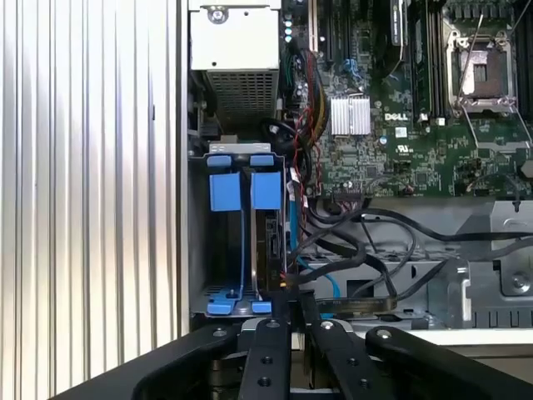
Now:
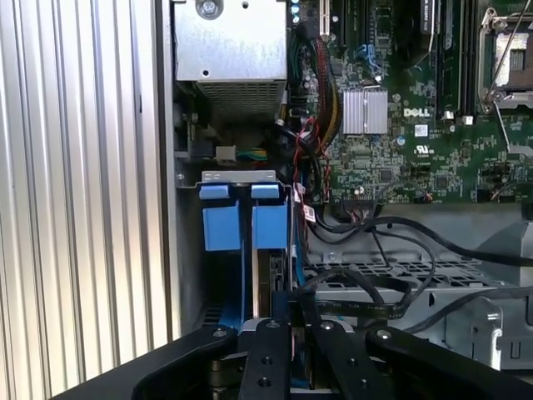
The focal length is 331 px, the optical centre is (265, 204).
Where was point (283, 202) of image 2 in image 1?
[277, 170]
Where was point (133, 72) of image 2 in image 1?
[148, 84]
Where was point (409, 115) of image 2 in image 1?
[389, 119]
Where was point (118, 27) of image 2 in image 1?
[137, 47]
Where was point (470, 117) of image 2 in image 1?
[443, 119]
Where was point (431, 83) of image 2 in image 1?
[408, 92]
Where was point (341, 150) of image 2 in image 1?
[330, 149]
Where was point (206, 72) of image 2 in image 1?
[214, 64]
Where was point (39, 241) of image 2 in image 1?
[56, 233]
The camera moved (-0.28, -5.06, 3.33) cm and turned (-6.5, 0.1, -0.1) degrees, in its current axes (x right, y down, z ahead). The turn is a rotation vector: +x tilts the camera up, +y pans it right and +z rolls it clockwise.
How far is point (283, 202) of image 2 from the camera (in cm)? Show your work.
Same point in image 1: (277, 170)
Lens distortion: small
Without the rotation = (277, 170) rotated by (6.5, -0.1, 0.1) degrees = (277, 131)
Parallax in y = 131 - 202 = -71 px
Pixels from centre = 131 - 204 = -73 px
Depth = (focal length * move down - pixels from centre * move ahead) / parallax = (331 * (-5.06) - (-73) * 3.33) / (-71) = (-1674.86 - (-243.09)) / (-71) = -1431.77 / (-71) = 20.2 cm
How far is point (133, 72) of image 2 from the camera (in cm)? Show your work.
Same point in image 1: (148, 84)
Lens distortion: small
Without the rotation = (148, 84) rotated by (6.5, -0.1, 0.1) degrees = (142, 39)
Parallax in y = 39 - 72 = -33 px
Pixels from centre = 39 - 204 = -165 px
Depth = (focal length * move down - pixels from centre * move ahead) / parallax = (331 * (-5.06) - (-165) * 3.33) / (-33) = (-1674.86 - (-549.45)) / (-33) = -1125.41 / (-33) = 34.1 cm
